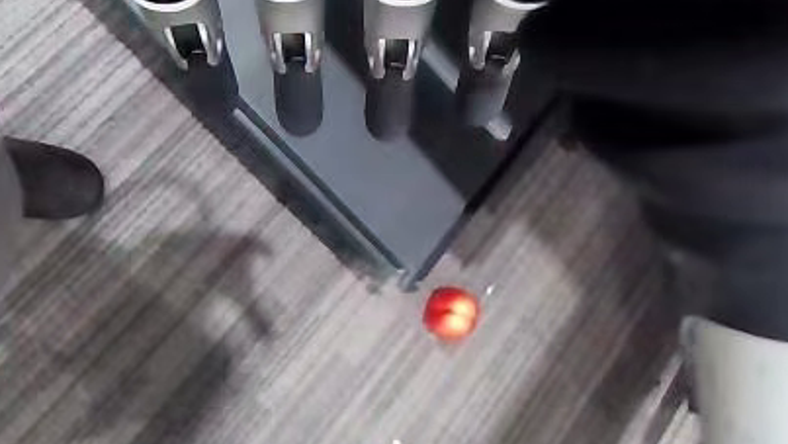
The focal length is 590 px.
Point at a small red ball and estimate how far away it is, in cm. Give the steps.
Location: (450, 317)
Endpoints: (425, 313), (478, 313)
Size in pixels = 478 - 425 = 53 px
Real size ~ 6.1 cm
Distance from the camera = focal length * real size / size in pixels = 590 * 6.1 / 53 = 67.9 cm
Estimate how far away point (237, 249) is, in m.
0.652
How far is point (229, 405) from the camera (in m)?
0.647
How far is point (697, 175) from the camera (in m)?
0.068
